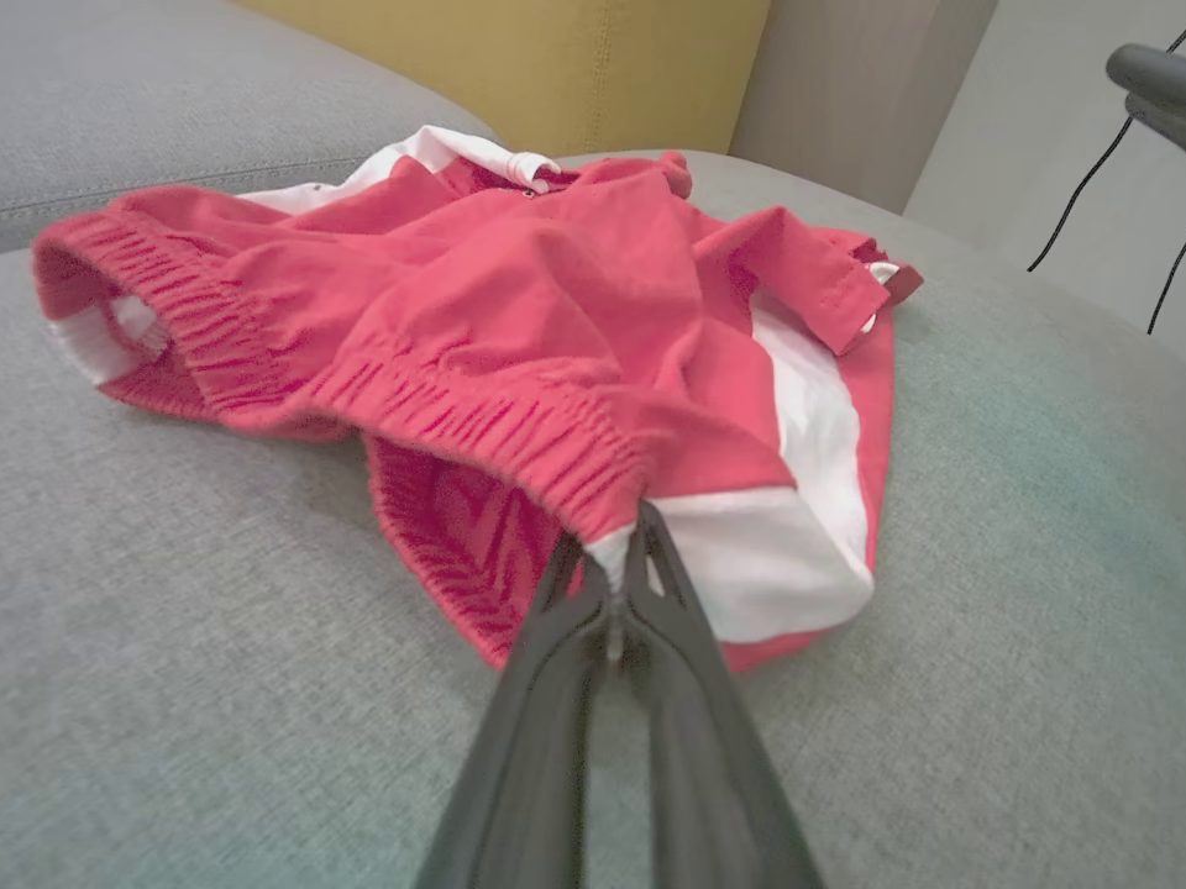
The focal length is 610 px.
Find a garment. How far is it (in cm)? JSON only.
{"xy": [514, 320], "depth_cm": 13.5}
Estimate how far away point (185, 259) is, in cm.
14.1
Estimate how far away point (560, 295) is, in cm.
14.0
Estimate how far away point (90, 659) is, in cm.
11.0
